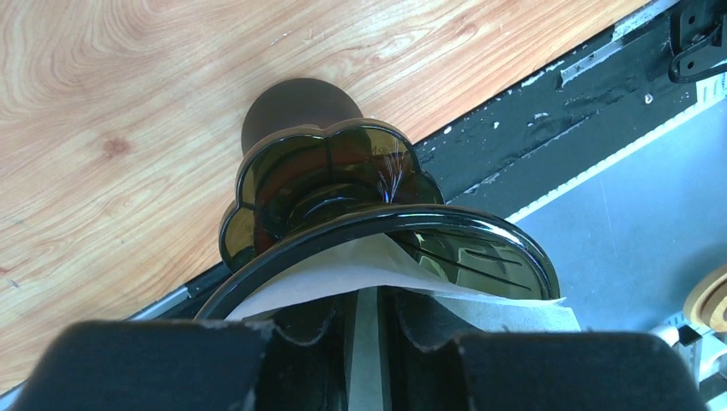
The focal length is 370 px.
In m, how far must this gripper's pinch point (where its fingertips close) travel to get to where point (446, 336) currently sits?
0.084

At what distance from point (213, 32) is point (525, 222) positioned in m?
0.317

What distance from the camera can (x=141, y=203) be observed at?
0.269 metres

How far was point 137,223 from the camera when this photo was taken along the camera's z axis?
0.905ft

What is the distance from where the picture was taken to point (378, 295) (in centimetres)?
9.5

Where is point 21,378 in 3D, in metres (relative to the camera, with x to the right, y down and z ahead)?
(-0.299, 0.145, 0.315)

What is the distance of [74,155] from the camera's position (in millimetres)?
242

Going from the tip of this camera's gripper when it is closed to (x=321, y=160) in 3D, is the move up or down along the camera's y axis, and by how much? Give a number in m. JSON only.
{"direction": "up", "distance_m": 0.035}

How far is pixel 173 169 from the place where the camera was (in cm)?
26.3

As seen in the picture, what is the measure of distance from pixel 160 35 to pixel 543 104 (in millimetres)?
289

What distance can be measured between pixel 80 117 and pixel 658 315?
2.325ft

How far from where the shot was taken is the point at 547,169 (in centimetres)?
34.6

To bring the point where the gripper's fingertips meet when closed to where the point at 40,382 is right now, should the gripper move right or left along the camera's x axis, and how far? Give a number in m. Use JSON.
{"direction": "left", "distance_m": 0.025}

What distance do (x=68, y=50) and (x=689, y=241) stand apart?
2.137ft

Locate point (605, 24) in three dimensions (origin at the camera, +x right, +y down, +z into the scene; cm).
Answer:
(18.9, -14.8, 29.3)

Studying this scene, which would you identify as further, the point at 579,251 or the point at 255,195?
the point at 579,251

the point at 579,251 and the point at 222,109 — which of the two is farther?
the point at 579,251

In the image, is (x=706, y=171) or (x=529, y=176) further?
(x=706, y=171)

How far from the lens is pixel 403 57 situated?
266 millimetres

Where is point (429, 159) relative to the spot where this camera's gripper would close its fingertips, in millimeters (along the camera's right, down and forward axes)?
(51, -59, 161)

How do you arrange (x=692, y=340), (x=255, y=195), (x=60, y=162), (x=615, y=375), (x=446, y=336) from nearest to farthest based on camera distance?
(x=615, y=375)
(x=446, y=336)
(x=255, y=195)
(x=60, y=162)
(x=692, y=340)

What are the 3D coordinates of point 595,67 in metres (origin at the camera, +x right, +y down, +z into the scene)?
(0.189, -0.120, 0.309)

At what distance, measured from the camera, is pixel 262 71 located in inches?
9.73

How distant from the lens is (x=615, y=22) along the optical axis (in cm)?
29.5

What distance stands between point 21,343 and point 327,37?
346 mm

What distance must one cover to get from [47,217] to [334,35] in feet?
0.778

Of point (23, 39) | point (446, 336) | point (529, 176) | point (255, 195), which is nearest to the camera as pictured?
point (446, 336)
